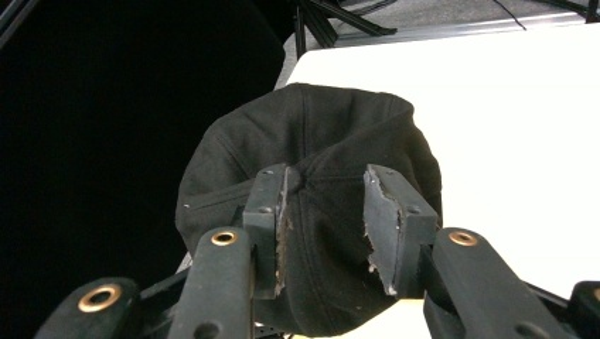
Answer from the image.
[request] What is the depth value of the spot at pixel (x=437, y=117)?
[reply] 43 cm
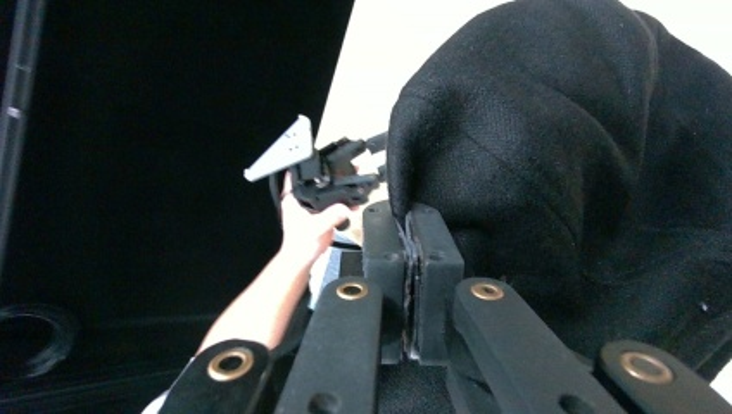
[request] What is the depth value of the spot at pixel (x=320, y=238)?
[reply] 47 cm
